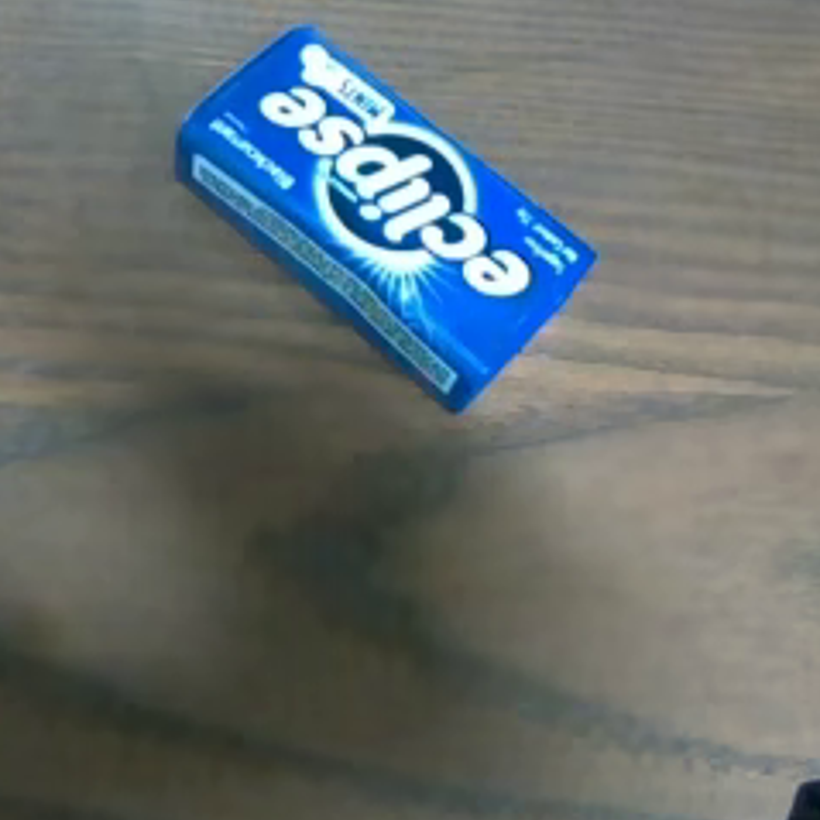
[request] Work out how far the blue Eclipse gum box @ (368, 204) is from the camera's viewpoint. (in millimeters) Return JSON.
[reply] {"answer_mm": 209}
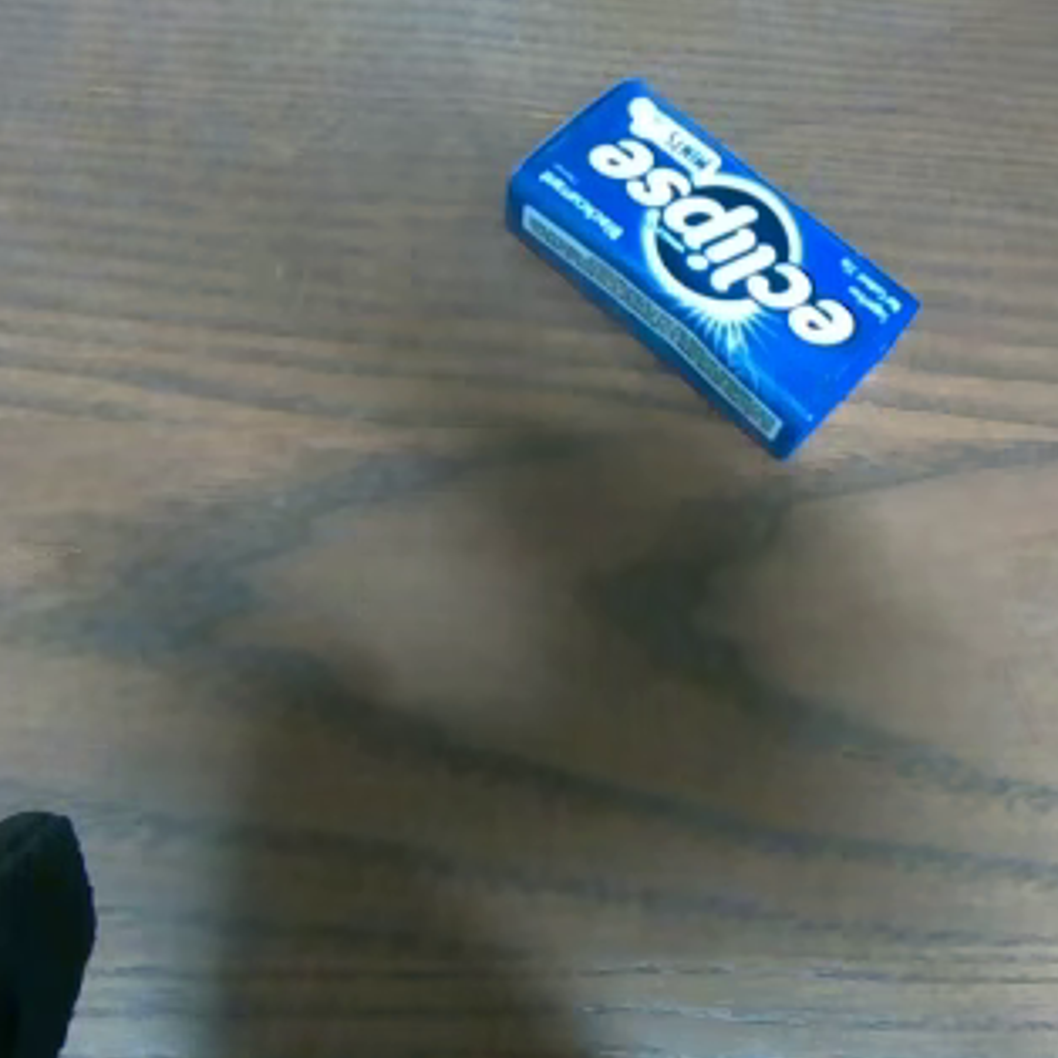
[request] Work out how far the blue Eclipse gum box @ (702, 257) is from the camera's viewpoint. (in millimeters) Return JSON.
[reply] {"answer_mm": 208}
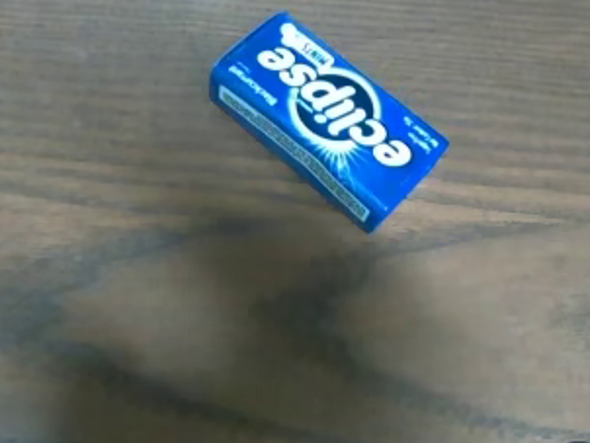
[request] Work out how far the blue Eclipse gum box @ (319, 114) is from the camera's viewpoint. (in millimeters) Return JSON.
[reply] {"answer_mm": 209}
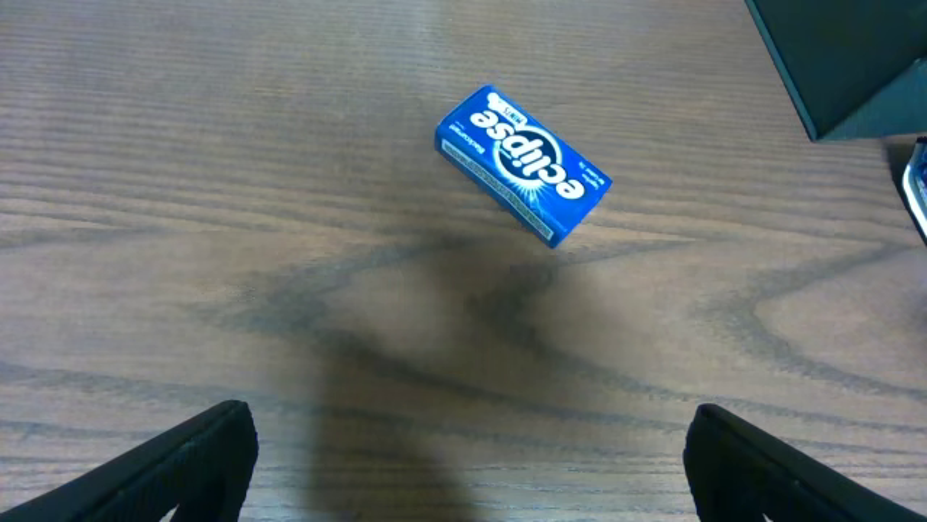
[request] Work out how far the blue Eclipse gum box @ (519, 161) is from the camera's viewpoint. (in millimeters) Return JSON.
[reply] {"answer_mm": 208}
